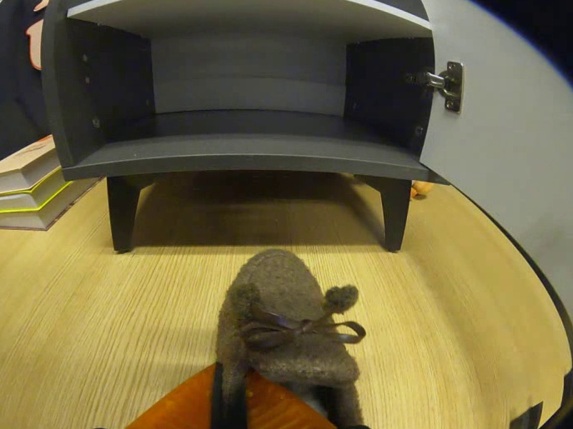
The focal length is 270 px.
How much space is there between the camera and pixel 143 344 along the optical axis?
0.564 feet

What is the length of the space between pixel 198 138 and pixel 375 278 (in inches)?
9.74

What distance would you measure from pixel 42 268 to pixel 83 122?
0.209 metres

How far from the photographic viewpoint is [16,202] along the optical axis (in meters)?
0.237

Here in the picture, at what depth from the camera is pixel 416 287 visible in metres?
0.270

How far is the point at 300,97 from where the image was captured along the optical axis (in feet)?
1.511

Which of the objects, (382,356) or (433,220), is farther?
(433,220)

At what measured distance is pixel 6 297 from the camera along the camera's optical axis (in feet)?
0.562

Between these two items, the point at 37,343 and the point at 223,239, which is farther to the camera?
the point at 223,239

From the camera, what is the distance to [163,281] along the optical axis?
0.799ft

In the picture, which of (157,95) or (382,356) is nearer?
(382,356)

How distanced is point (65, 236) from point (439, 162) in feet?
1.504

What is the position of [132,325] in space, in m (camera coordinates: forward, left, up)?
(0.188, 0.130, -0.107)

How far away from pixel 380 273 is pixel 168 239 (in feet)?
0.832

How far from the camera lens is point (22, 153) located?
0.279m

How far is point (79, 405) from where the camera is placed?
104 millimetres

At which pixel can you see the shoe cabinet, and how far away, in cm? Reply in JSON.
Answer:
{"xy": [244, 154], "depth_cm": 22.1}

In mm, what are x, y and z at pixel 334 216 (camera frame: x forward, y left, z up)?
(392, -70, -1)

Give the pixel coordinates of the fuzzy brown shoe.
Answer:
(288, 329)
